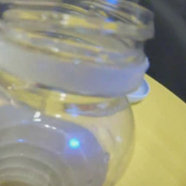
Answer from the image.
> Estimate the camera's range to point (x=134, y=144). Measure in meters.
approx. 0.295 m
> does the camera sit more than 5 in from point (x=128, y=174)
yes
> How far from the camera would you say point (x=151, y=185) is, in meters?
approx. 0.233 m
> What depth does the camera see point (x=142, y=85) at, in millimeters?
approx. 481 mm
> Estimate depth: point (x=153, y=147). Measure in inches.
approx. 12.2 in
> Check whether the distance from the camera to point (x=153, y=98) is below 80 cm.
yes
